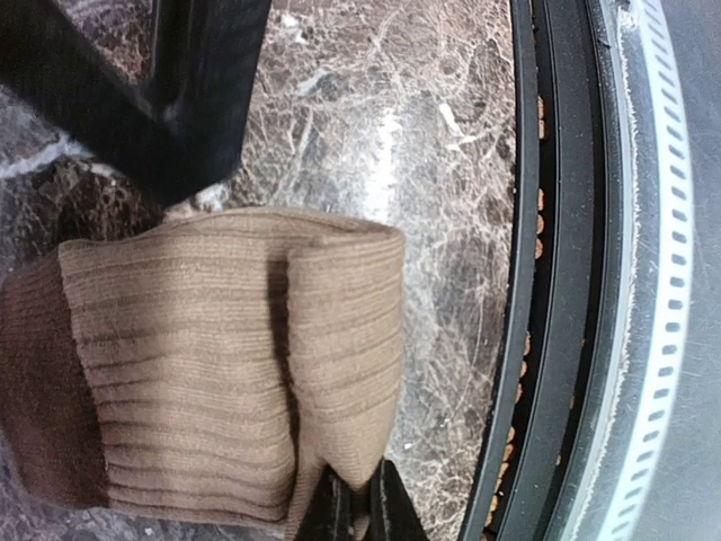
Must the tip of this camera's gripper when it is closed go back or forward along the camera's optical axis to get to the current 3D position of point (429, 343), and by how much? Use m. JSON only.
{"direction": "forward", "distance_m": 0.019}

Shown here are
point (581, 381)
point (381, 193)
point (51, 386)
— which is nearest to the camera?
point (51, 386)

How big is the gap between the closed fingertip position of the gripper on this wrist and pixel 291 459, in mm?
18

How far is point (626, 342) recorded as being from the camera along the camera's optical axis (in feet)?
0.42

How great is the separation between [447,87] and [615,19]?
121 millimetres

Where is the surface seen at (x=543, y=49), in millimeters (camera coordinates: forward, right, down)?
(123, 76, -88)

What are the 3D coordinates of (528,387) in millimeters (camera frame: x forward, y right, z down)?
(123, 63, 41)

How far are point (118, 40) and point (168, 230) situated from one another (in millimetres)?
64

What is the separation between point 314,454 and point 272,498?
0.02m

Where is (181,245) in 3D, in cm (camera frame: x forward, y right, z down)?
(7.7, -3.6, -0.6)

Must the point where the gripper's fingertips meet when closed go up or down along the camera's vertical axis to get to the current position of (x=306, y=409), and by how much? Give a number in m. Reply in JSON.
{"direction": "up", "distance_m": 0.022}

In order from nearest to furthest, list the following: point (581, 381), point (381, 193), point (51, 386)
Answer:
point (51, 386) < point (381, 193) < point (581, 381)

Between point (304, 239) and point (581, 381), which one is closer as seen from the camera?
point (304, 239)

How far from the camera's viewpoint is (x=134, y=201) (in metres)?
0.09

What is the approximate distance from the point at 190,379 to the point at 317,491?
37mm

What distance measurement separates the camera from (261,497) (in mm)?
86

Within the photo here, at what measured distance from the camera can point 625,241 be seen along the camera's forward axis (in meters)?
0.13

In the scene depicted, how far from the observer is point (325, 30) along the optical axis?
0.10m

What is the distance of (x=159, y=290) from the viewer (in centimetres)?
7.7

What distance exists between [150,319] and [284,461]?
0.05 m

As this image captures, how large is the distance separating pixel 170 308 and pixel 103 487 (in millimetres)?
57

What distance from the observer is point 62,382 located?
0.07m

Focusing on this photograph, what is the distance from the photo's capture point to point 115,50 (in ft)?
0.28

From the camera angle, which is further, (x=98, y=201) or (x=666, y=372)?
(x=666, y=372)

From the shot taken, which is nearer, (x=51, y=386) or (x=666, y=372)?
(x=51, y=386)

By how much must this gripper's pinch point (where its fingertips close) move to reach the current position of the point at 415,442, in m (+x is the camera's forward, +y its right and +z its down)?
(0.018, 0.017, 0.000)

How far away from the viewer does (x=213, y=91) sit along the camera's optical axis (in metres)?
0.05
